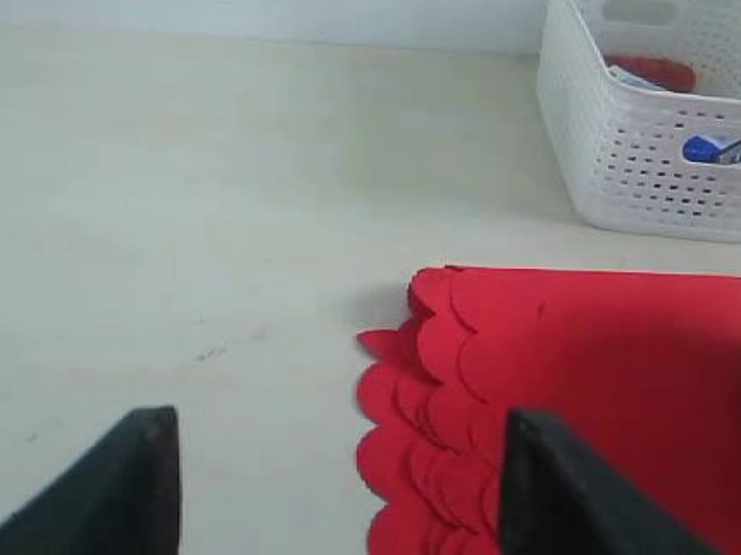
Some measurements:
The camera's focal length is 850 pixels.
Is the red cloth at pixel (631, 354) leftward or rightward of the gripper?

right

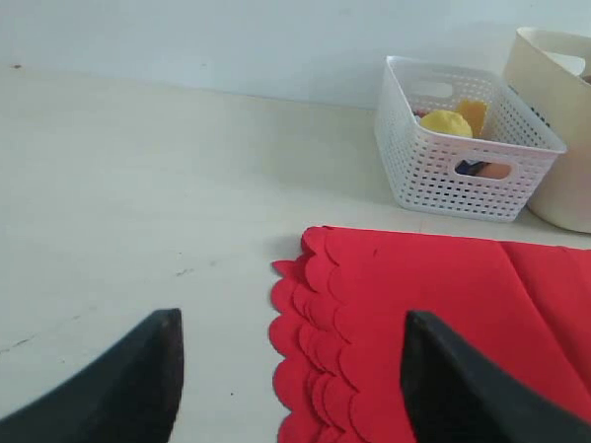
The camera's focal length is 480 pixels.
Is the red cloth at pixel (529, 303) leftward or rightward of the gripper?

right

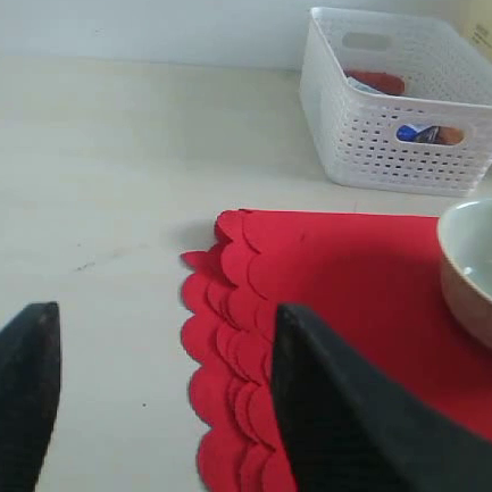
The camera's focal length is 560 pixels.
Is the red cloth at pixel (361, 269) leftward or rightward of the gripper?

right

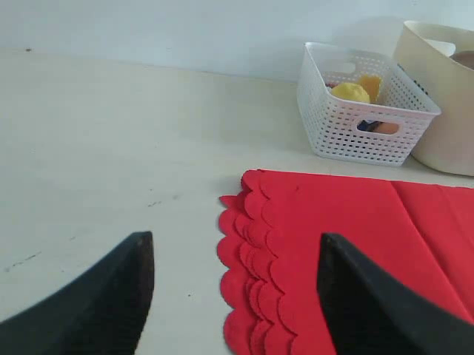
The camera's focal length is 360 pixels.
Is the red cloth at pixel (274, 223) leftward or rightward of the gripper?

right

